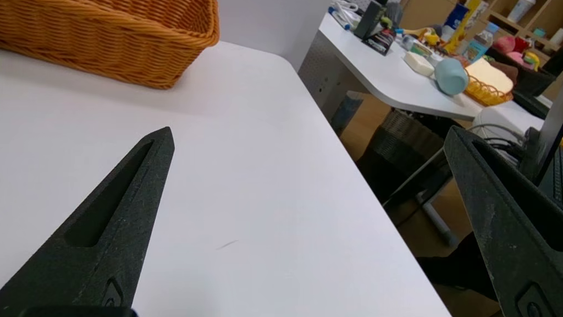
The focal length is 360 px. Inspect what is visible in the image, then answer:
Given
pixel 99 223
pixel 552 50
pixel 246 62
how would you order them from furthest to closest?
pixel 552 50, pixel 246 62, pixel 99 223

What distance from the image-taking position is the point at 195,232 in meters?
0.288

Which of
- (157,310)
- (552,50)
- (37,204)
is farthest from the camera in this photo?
(552,50)

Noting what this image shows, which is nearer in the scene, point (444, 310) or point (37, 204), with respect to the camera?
point (37, 204)

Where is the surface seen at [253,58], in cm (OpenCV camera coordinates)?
(-4.8, -16.7, 59.6)

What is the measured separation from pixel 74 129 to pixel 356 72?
59.4 cm

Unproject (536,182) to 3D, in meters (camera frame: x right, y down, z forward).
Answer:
(0.364, 0.035, 0.509)

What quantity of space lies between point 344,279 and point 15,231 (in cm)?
25.1

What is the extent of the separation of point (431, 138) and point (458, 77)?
2.194 feet

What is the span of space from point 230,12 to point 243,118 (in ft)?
0.749

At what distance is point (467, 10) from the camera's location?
46.39 inches

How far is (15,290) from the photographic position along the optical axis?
61 mm

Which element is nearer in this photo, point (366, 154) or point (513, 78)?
point (513, 78)

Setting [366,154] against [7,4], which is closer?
[7,4]

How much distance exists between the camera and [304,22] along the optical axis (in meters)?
0.628

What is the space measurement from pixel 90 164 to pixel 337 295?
9.21 inches

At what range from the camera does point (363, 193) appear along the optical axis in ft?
1.383

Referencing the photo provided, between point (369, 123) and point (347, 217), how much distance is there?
1.936 metres

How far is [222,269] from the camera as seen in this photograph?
272mm

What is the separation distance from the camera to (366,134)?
6.956 feet

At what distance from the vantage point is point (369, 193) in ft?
1.399

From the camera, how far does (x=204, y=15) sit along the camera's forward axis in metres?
0.448

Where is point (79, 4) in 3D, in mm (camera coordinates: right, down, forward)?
(-181, -138, 313)
